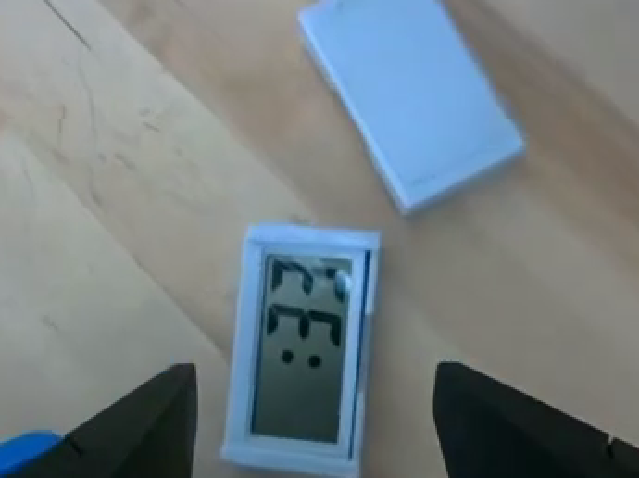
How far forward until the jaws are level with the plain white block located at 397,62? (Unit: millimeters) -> The plain white block located at 397,62 is 65 mm ahead.
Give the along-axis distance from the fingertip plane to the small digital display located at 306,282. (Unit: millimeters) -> I'd say 47 mm.
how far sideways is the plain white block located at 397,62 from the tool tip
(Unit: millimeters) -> 23 mm to the right, roughly.
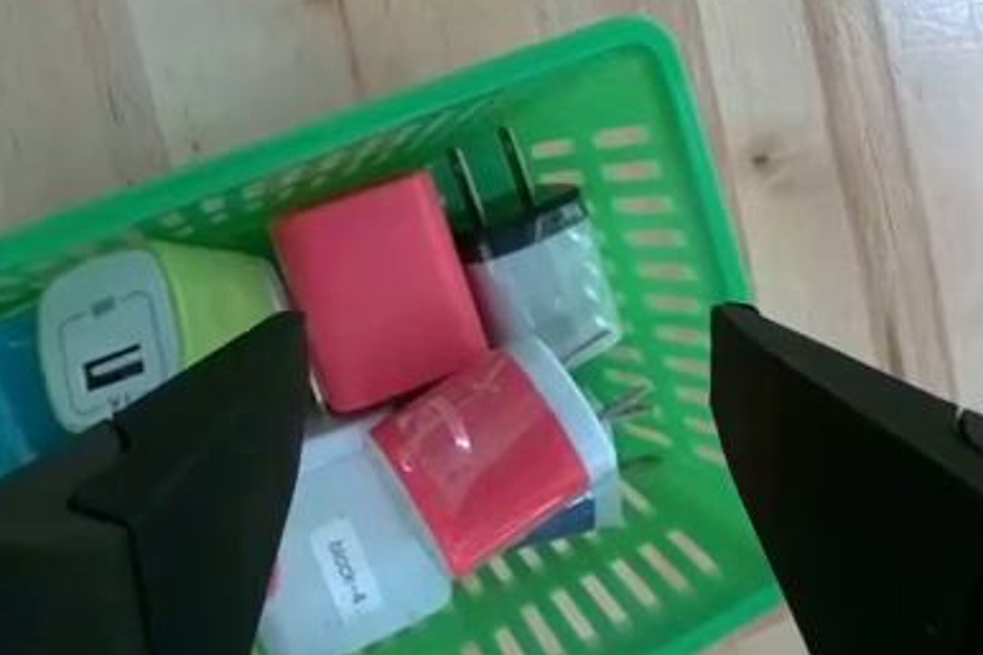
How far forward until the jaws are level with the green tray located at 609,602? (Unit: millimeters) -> The green tray is 46 mm ahead.
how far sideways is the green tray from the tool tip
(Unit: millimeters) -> 25 mm to the right, roughly.
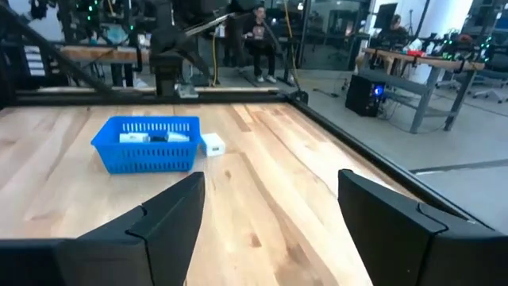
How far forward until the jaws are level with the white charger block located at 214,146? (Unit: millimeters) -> The white charger block located at 214,146 is 335 mm ahead.
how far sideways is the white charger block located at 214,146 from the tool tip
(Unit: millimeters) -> 80 mm to the left, roughly.
